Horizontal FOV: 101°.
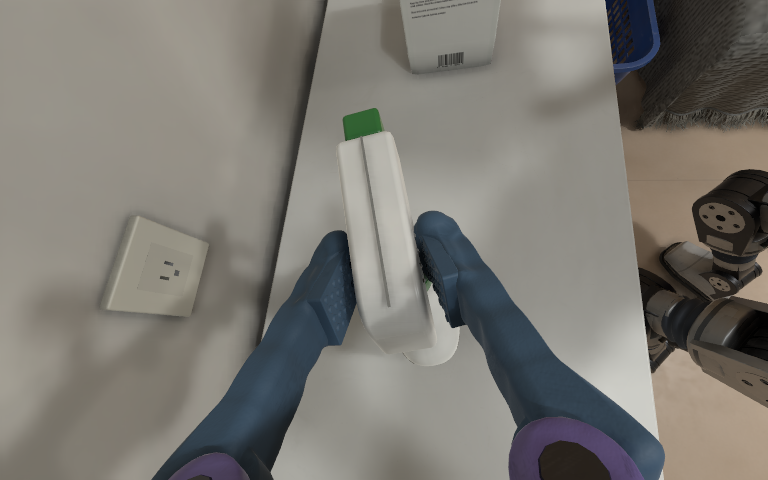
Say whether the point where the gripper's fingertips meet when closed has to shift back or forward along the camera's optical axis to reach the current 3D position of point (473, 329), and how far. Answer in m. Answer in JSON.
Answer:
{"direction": "back", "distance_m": 0.043}

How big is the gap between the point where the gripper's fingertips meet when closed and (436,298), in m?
0.077

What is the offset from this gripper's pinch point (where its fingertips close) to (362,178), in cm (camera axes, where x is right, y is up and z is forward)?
(-1.1, 2.8, -1.5)

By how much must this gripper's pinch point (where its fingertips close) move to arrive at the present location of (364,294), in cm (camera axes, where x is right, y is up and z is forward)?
(-0.9, -1.4, -2.6)

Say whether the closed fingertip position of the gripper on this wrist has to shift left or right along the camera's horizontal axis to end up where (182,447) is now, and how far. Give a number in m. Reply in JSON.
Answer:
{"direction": "left", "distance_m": 0.046}

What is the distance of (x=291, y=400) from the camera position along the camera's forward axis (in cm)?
8.7

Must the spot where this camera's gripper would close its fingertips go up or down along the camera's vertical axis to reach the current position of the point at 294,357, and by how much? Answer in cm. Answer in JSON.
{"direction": "down", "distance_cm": 2.9}

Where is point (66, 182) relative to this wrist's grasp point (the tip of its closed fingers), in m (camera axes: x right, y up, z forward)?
(-0.208, 0.042, 0.071)

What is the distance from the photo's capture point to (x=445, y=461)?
0.319m

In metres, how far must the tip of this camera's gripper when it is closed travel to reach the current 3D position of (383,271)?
0.028

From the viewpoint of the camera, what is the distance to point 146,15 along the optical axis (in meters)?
0.255

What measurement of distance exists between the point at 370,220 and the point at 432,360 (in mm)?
164

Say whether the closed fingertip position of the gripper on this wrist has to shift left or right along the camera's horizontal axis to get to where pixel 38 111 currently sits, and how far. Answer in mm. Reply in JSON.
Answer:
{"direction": "left", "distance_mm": 210}

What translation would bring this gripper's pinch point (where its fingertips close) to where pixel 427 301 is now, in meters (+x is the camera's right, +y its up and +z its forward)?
(0.014, -0.018, -0.017)

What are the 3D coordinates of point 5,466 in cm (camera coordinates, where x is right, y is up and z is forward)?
(-21.7, -13.0, 18.3)

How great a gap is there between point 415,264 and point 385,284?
1.2cm

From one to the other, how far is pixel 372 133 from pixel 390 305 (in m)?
0.069

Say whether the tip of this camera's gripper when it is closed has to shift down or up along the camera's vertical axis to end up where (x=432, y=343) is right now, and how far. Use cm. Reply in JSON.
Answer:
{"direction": "down", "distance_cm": 3.7}

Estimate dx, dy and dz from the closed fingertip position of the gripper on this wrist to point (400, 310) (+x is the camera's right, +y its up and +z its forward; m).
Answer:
(0.003, -0.019, -0.028)

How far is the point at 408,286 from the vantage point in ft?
0.352
